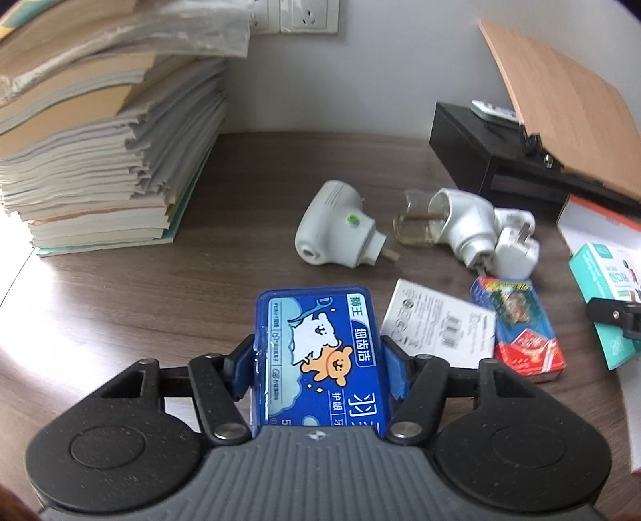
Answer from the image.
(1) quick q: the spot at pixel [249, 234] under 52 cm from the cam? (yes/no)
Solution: yes
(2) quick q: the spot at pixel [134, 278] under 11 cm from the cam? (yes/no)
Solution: no
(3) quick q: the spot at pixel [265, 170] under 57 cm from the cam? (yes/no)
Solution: yes
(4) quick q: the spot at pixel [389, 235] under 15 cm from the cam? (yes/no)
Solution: no
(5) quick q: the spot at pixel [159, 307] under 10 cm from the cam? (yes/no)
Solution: no
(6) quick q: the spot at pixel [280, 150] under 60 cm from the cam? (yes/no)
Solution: yes
